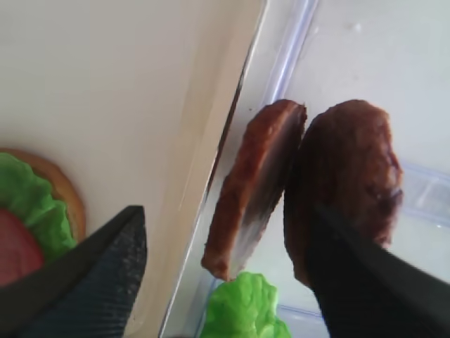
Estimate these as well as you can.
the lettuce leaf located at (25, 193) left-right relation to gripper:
left
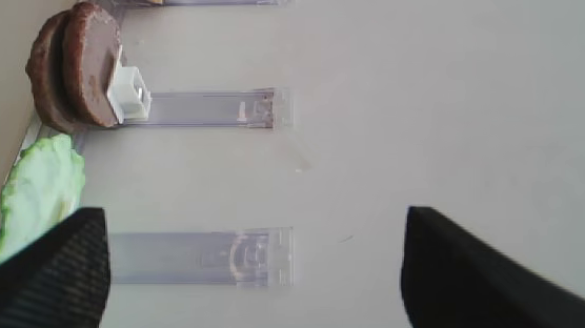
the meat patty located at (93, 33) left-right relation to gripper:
left
